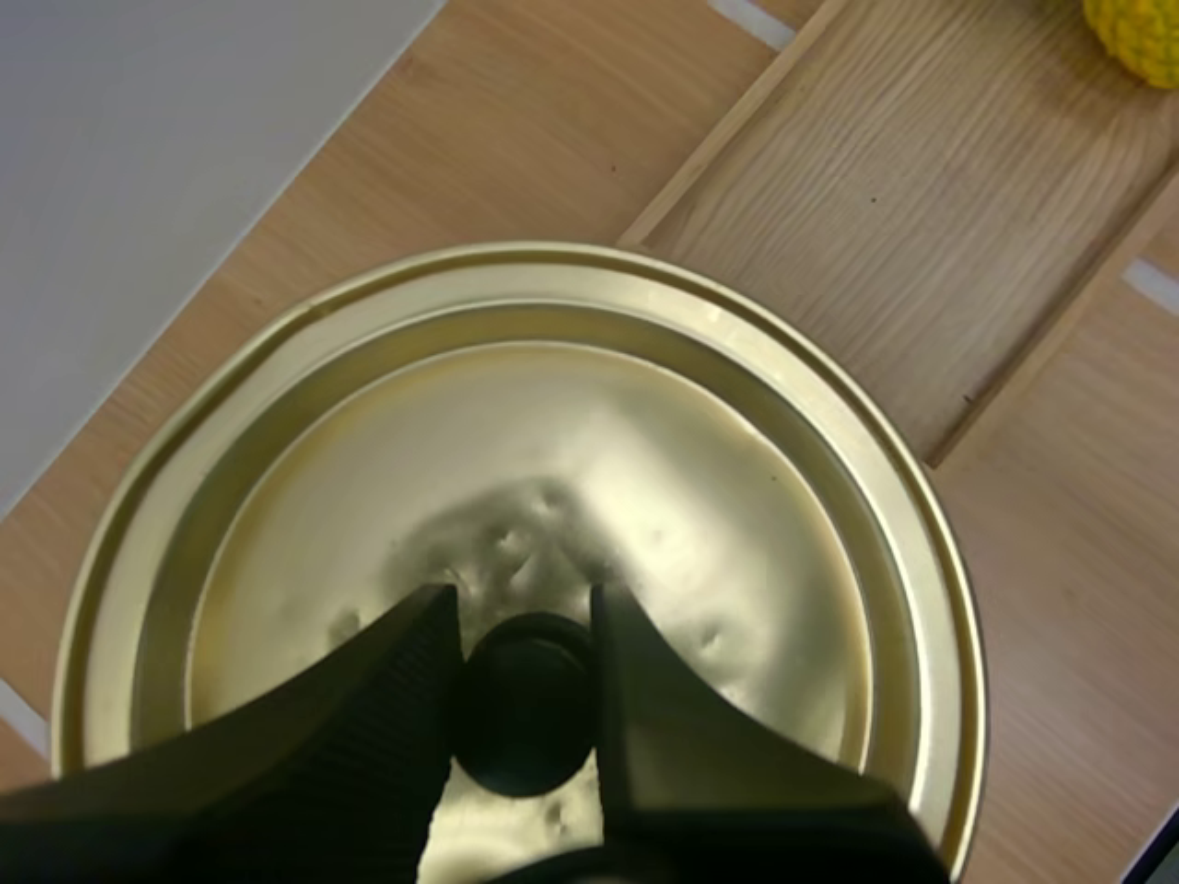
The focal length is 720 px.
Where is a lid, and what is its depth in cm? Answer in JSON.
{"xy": [522, 424], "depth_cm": 14.4}
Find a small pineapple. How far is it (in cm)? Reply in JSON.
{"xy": [1152, 45], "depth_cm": 26.8}
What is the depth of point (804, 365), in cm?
13.7
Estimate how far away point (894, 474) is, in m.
0.14
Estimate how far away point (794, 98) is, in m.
0.31
